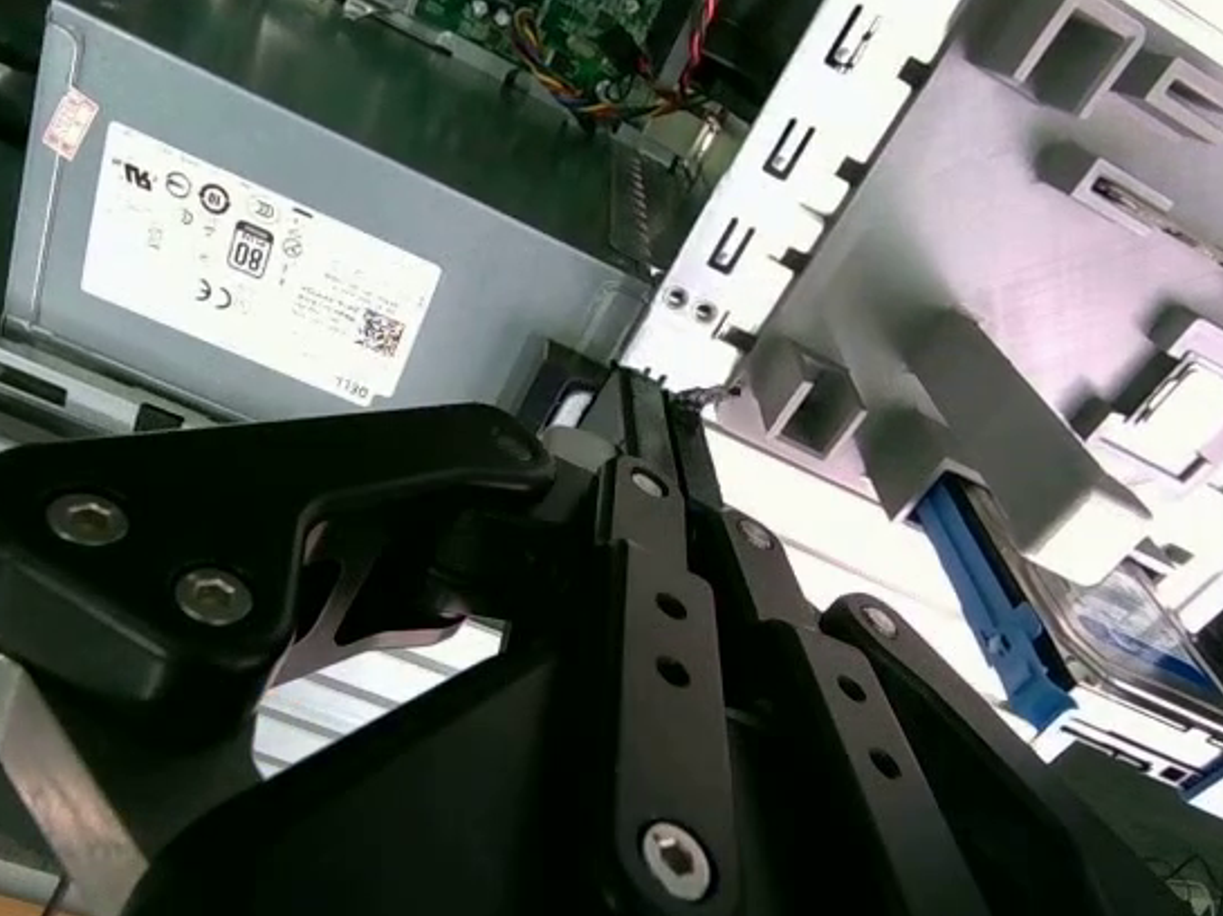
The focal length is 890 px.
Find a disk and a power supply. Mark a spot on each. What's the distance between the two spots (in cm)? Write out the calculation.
Disk: pixel (1141, 623), depth ≈ 32.6 cm
Power supply: pixel (290, 241), depth ≈ 20.2 cm
Offset in the image plane ≈ 29.5 cm
Depth offset = 32.6 − 20.2 = 12.4 cm
Total distance = √(offset in the image plane² + depth offset²) = √(29.5² + 12.4²) = 32.0 cm
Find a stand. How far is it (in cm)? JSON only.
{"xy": [1051, 196], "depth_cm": 33.7}
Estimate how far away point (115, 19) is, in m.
0.18
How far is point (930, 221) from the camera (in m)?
0.34
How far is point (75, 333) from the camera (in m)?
0.21
